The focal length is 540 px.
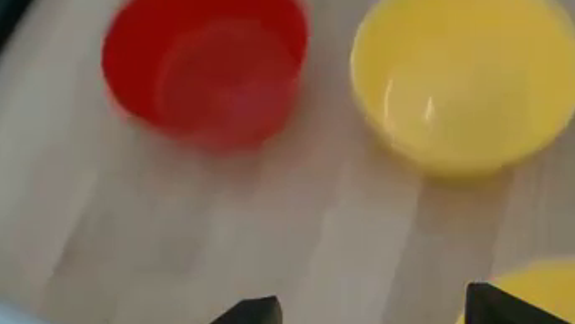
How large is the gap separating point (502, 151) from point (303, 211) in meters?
0.12

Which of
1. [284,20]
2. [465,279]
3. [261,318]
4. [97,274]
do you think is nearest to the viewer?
[261,318]

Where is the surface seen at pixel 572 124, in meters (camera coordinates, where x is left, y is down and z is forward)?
(-0.166, -0.022, 0.307)

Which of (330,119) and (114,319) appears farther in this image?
(330,119)

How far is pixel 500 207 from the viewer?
0.956ft

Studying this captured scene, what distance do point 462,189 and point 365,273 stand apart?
0.239 ft

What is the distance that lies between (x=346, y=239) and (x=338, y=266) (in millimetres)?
16

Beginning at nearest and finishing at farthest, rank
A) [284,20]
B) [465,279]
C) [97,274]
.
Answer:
1. [465,279]
2. [97,274]
3. [284,20]

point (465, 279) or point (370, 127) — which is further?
point (370, 127)

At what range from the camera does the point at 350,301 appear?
281 mm

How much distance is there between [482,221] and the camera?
0.29 metres

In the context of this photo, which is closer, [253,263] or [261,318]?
[261,318]

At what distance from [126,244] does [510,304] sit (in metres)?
0.26

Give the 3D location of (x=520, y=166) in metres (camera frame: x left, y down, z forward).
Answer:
(-0.133, 0.002, 0.301)

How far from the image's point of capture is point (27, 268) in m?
0.32

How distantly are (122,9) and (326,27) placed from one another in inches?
4.96

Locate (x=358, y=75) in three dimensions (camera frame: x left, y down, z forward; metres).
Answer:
(-0.039, -0.046, 0.294)

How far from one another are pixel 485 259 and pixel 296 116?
0.457 ft

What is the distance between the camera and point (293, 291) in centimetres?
28.8

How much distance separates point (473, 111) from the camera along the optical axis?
0.32 metres

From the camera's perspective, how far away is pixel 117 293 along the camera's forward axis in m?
0.30

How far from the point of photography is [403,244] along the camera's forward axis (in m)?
0.29

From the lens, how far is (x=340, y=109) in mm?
333
